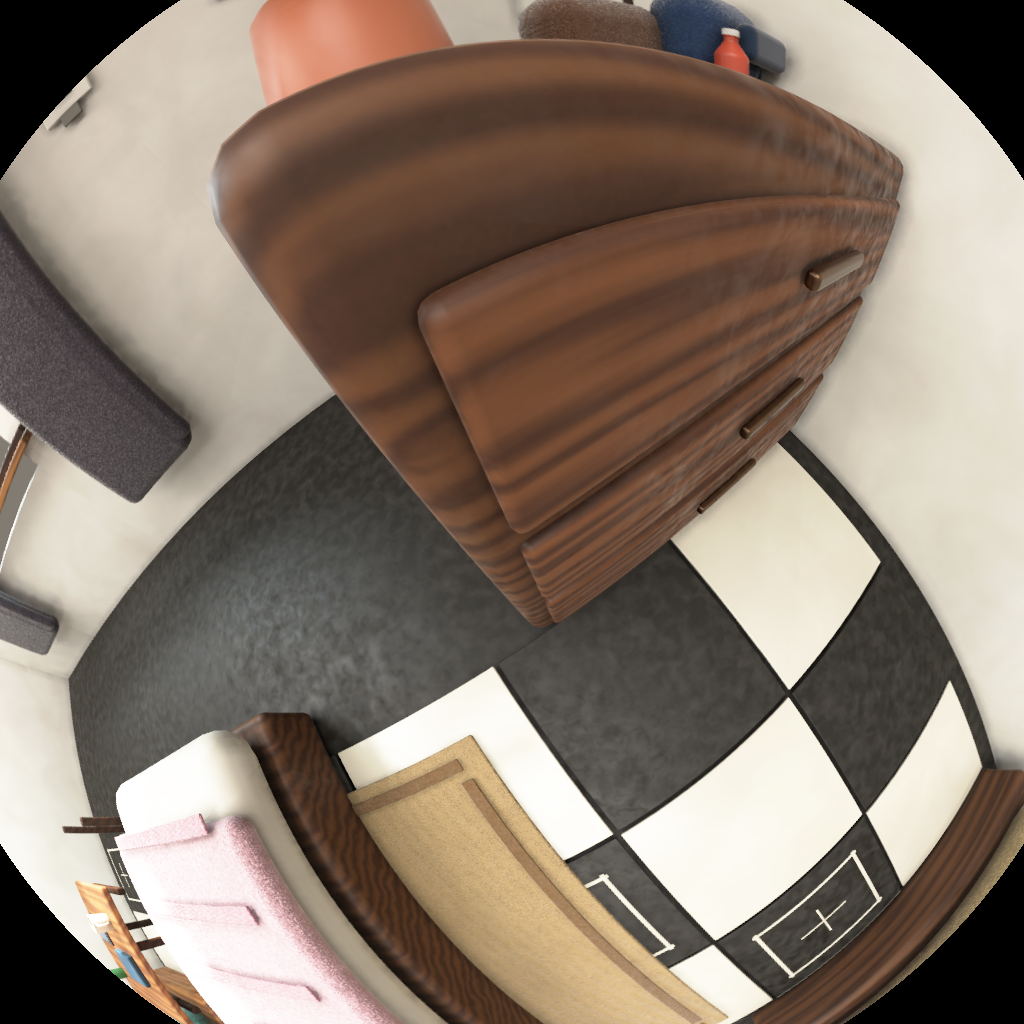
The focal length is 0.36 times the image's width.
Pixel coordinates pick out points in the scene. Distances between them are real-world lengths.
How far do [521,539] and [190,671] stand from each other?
1.583 m

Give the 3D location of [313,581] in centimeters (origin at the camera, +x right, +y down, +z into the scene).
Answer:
(-64.5, 22.6, 106.1)

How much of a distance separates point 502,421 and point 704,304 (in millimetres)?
172

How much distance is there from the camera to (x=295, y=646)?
3.194 ft

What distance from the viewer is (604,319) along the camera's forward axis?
0.568 ft

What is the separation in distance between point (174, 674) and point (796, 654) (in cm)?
223.3

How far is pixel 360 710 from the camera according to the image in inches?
33.90

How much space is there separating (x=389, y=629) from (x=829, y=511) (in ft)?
4.470

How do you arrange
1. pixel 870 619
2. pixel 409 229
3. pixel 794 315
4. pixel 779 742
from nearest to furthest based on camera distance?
1. pixel 409 229
2. pixel 794 315
3. pixel 779 742
4. pixel 870 619

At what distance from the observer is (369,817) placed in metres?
0.695

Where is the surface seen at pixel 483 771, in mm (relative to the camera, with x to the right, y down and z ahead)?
(-68, 622, 728)

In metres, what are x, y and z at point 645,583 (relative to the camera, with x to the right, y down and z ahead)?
(0.336, 0.180, 0.873)

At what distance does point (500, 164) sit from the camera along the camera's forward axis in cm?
9.7

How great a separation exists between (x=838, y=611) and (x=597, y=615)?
0.717 m

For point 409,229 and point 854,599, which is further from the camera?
point 854,599

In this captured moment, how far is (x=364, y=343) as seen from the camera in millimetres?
134

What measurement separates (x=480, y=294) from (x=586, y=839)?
1012 mm

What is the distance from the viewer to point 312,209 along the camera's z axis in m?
0.079

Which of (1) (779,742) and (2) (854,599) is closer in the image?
(1) (779,742)

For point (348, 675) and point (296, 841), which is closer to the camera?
point (296, 841)

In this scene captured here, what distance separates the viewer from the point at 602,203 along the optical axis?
5.12 inches

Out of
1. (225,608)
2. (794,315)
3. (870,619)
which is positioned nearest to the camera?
(794,315)

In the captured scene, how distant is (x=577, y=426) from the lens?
0.784ft
